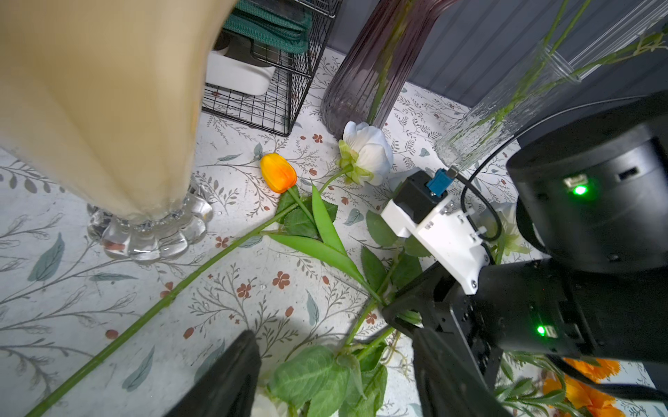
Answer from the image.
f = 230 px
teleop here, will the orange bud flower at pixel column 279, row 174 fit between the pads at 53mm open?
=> yes
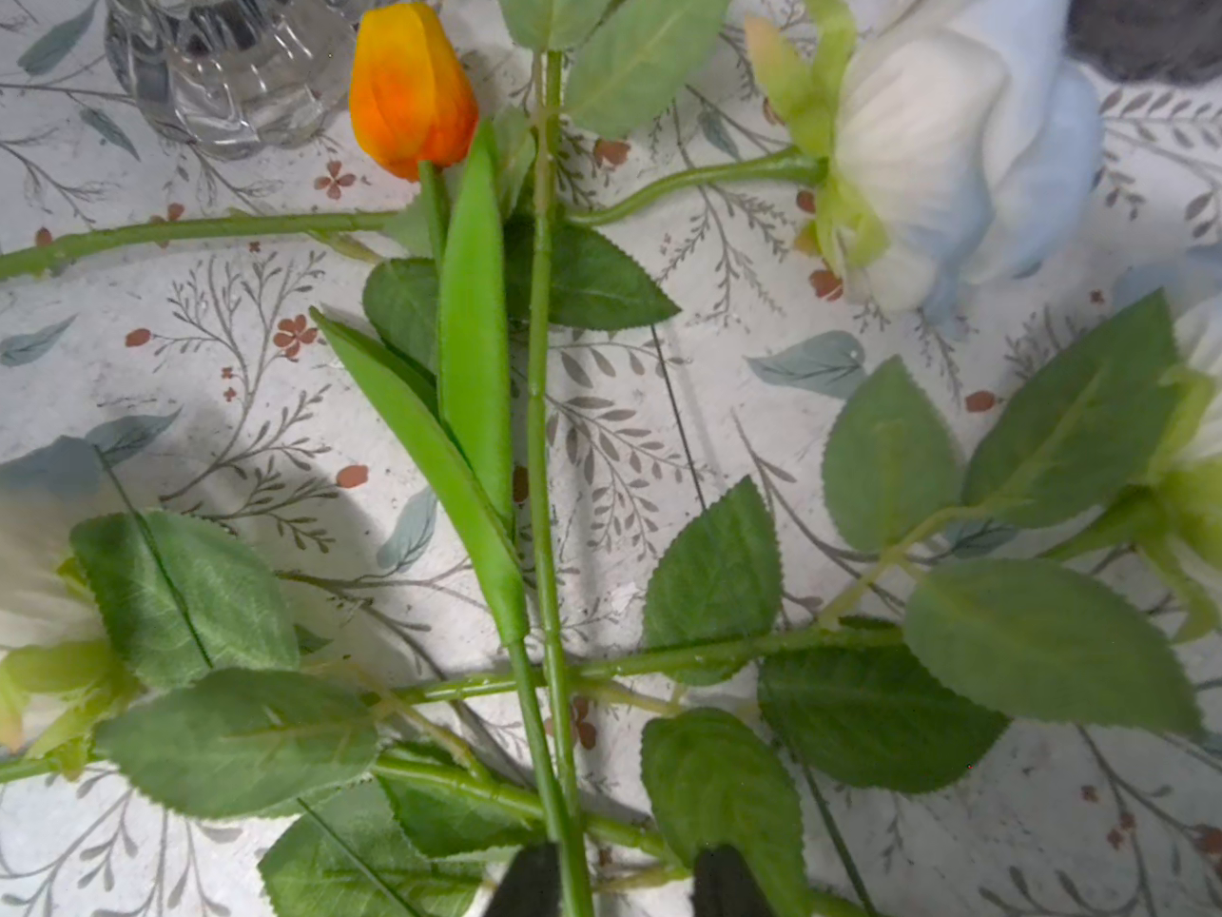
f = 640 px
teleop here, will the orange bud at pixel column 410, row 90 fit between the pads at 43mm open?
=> yes
